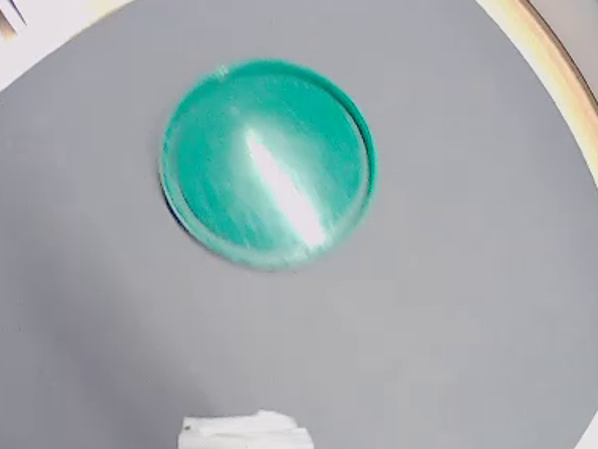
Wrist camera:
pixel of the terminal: not in view
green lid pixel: [268, 164]
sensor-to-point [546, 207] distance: 203 mm
